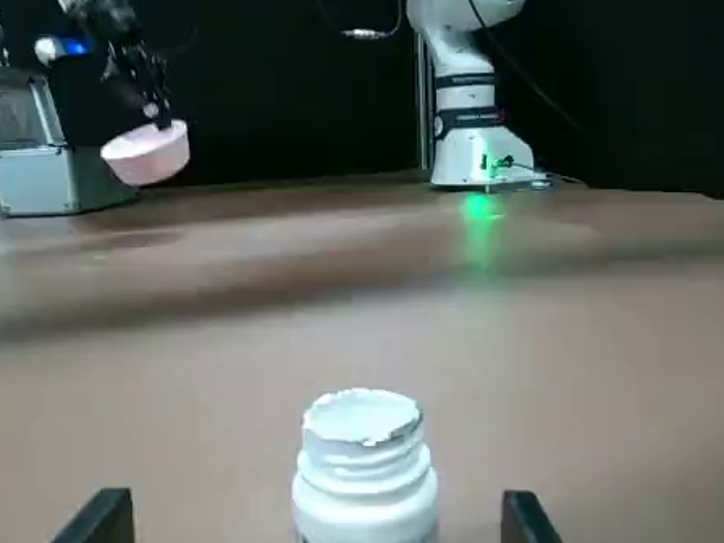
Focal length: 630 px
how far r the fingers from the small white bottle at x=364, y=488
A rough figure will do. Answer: Around 1 inch, I'd say.
